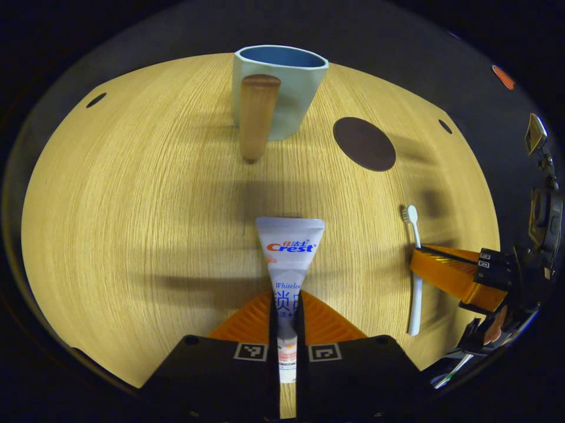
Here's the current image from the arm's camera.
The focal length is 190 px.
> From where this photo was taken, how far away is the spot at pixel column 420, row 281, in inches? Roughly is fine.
7 in.
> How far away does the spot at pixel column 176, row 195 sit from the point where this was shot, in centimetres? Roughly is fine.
16 cm.
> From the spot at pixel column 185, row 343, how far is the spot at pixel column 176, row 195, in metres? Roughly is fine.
0.15 m.
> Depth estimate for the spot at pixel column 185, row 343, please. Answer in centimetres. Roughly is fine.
6 cm.
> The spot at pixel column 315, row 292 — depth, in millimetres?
161 mm.
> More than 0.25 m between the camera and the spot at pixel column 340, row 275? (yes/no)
No.
